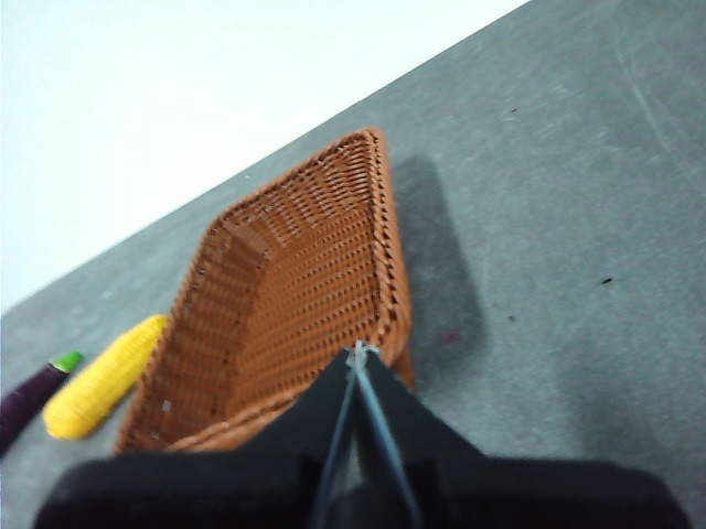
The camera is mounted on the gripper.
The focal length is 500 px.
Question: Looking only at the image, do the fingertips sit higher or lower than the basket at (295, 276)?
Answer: lower

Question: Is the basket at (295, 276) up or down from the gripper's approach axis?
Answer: down

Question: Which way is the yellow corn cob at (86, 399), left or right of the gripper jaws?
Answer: left

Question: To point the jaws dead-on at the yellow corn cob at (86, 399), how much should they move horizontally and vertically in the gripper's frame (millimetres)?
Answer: left by 240, down by 196

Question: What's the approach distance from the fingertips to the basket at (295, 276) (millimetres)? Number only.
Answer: 290

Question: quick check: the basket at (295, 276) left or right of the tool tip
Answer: left

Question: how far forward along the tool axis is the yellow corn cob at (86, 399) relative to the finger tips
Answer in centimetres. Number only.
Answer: 25.9

